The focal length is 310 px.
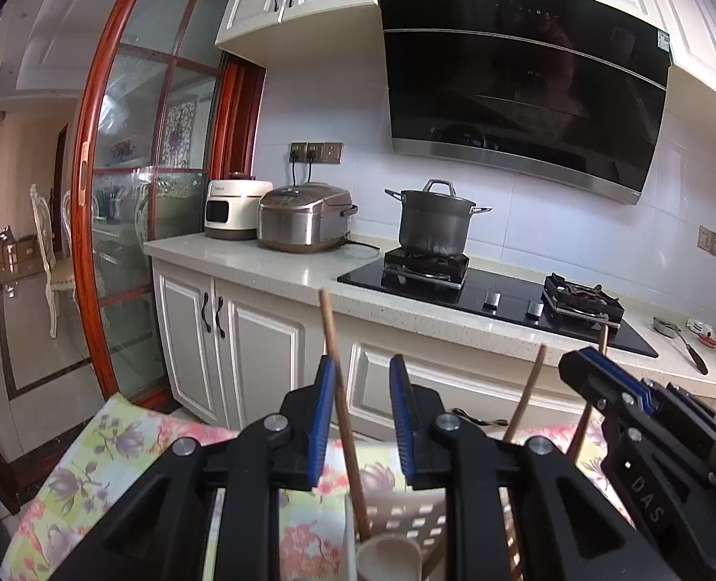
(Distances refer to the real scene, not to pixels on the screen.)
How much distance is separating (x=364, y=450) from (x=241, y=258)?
2.150 ft

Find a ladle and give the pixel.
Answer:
[674,330]

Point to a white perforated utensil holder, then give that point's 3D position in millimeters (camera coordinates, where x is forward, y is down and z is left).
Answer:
(409, 519), at (146, 139, -30)

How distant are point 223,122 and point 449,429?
155.5 centimetres

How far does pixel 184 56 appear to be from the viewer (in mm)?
880

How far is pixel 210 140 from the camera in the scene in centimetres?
120.9

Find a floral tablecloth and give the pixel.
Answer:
(116, 460)

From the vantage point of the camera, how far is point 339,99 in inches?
43.44

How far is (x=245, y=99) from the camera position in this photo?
122.2 centimetres

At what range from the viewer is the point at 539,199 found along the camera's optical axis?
0.910 meters

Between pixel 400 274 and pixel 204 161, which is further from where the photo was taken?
pixel 204 161

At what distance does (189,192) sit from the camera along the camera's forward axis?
4.041 feet

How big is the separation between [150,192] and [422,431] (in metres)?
1.375

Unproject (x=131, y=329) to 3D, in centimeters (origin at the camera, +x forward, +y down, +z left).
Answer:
(107.6, 17.4, 100.0)

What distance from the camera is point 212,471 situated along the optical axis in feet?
0.212

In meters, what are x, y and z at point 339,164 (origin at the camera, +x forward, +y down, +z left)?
(1.180, -0.514, 0.078)

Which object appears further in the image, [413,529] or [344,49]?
[344,49]

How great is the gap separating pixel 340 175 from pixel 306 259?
19.76 inches

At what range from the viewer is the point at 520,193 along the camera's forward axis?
3.067ft

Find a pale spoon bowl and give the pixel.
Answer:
[389,559]
